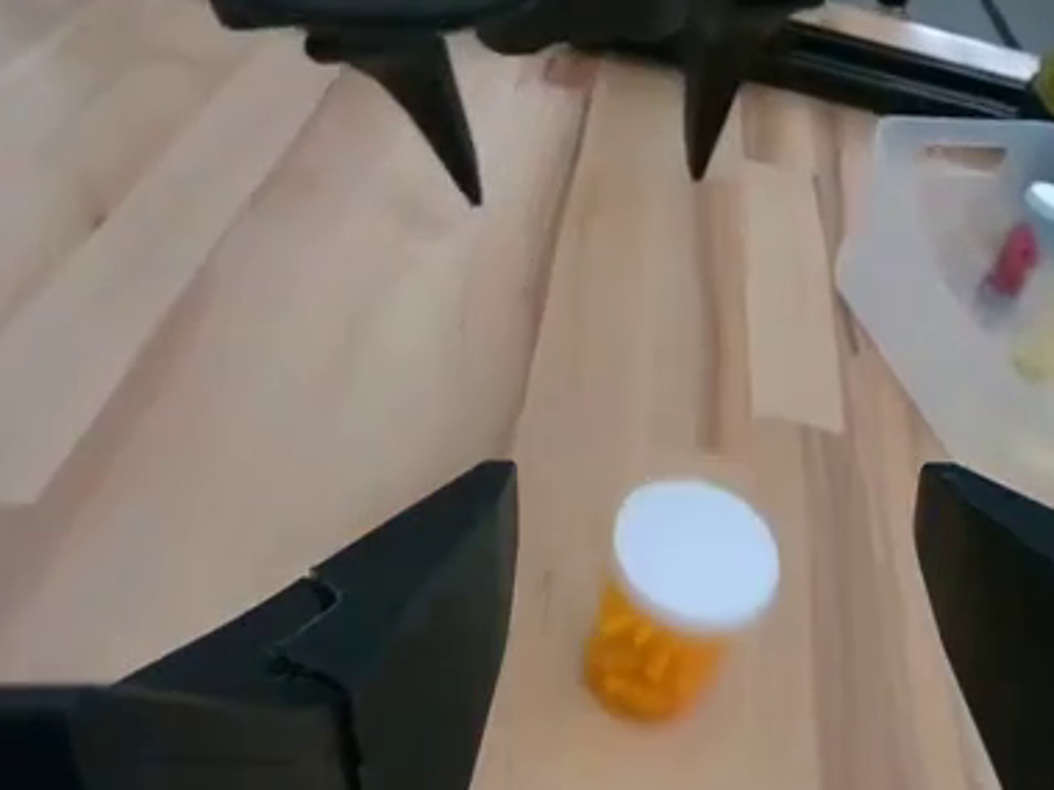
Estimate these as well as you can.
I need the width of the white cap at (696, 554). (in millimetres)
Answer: About 43 mm.
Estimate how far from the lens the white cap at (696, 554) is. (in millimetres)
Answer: The depth is 232 mm.
